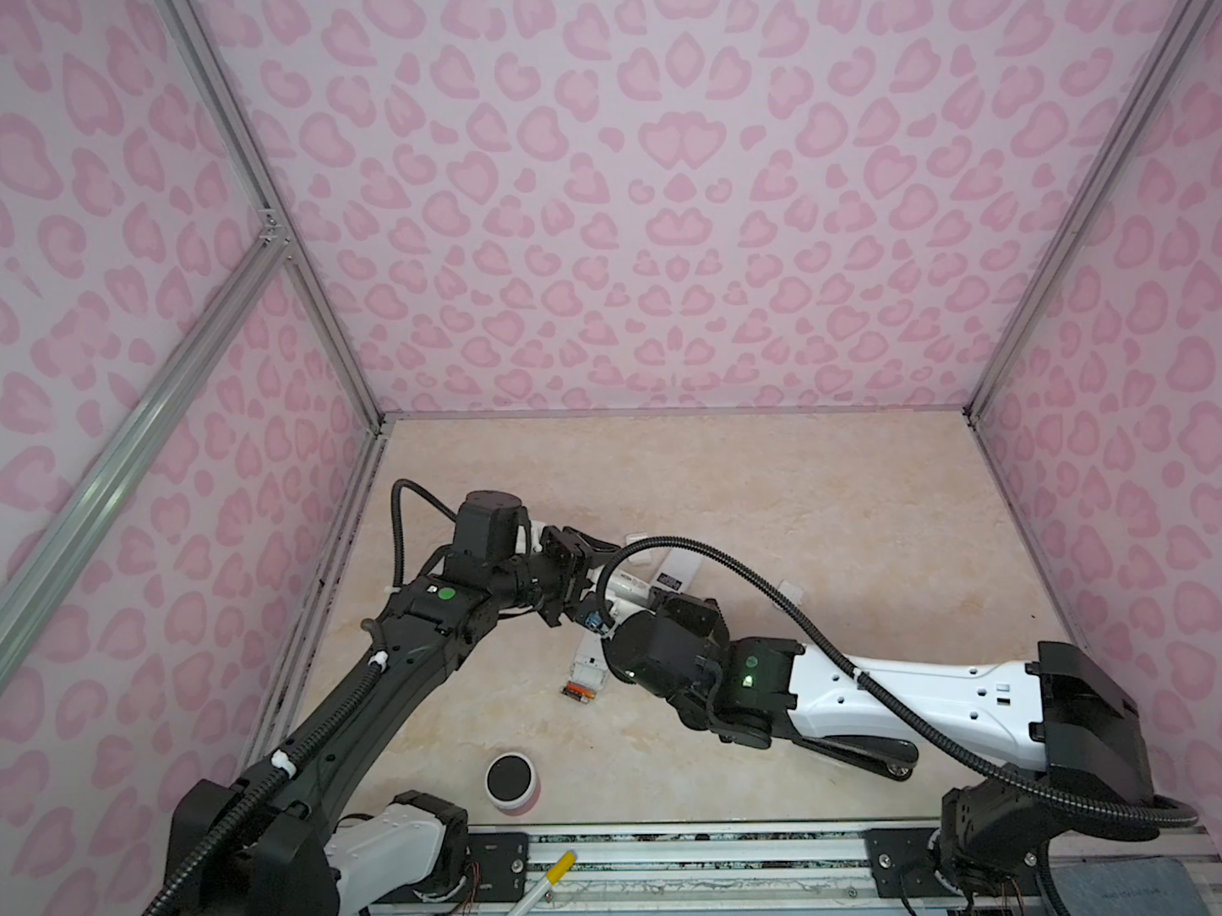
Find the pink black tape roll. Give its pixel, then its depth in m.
(511, 782), 0.766 m
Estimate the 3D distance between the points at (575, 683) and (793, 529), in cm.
43.5
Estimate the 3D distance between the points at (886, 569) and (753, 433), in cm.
35.0
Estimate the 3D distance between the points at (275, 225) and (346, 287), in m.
0.15
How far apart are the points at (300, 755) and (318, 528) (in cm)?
72.3
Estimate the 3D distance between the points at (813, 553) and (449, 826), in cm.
65.5
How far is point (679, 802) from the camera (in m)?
0.80
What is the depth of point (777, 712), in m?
0.51
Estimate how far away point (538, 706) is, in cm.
87.5
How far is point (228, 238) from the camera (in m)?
0.85
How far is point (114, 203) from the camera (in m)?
0.68
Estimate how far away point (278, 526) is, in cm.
97.0
